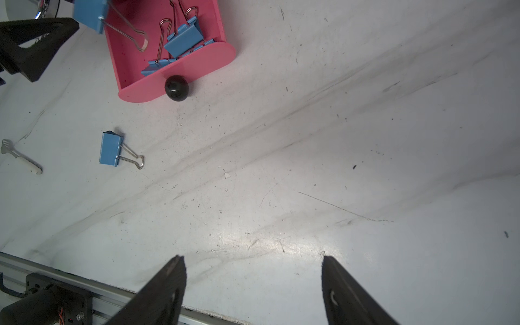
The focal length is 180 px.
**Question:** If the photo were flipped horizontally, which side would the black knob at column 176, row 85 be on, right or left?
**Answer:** right

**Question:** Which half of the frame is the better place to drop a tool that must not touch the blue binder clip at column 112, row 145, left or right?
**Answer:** right

